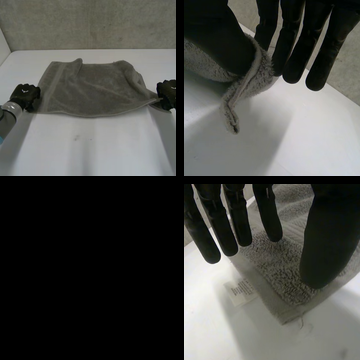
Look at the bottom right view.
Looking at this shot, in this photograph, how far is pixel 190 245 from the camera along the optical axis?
1.785 feet

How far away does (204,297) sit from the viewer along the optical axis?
0.728 ft

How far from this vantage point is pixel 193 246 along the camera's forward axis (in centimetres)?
51.4

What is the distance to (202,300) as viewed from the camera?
0.220 m
